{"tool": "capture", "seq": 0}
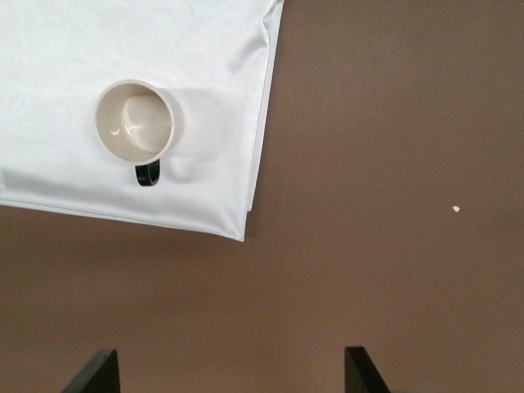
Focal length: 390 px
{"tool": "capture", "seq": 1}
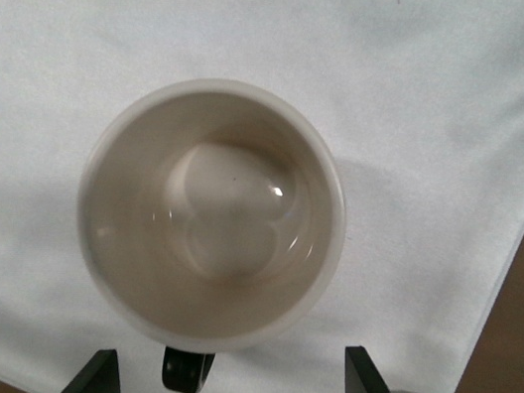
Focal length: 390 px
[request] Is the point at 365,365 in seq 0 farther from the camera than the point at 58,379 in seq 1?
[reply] No.
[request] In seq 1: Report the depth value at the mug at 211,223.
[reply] 214 mm.
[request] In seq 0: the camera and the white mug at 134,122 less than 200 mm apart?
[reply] No.
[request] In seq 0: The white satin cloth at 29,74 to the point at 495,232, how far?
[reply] 683 mm.
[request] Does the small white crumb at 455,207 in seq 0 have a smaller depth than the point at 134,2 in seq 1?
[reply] No.
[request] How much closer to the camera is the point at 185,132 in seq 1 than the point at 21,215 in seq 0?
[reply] 361 mm.
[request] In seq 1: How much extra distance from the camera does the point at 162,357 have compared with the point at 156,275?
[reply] 31 mm.
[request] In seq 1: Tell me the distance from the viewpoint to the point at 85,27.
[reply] 226 mm.
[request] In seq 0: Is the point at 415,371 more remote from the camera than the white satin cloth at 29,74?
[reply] Yes.
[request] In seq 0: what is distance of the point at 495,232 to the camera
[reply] 554 mm.
